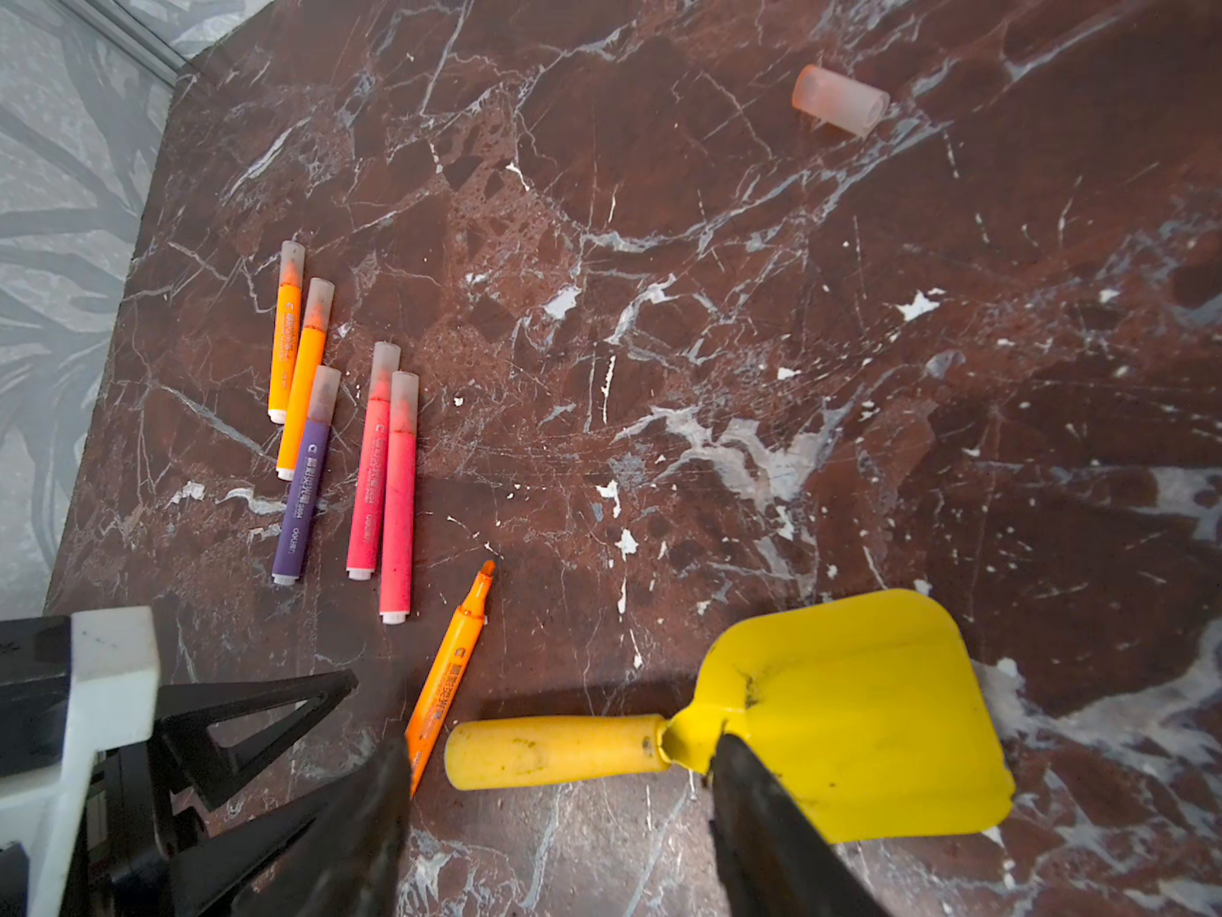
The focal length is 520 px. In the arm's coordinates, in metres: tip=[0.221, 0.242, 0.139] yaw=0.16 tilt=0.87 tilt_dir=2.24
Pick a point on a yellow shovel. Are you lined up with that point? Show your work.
Yellow shovel: at (850, 708)
Spot straight below the gripper: (698, 686)
Offset right in the image ≈ 0.046 m
Offset up in the image ≈ -0.005 m
Image right, in the arm's axes = (cos(yaw), sin(yaw)) = (cos(0.16), sin(0.16)) = (0.987, 0.159)
Image up, in the arm's axes = (-sin(yaw), cos(yaw)) = (-0.159, 0.987)
Move = offset right × image right + offset up × image up = 0.046 × (0.987, 0.159) + (-0.005) × (-0.159, 0.987) = (0.046, 0.002) m
Goal = tip + move = (0.221, 0.242) + (0.046, 0.002) = (0.267, 0.244) m
Distance to move = √(0.046² + 0.002²) = 0.046 m
Lined up (within 0.02 m)? 0.046 ≥ 0.02, so no
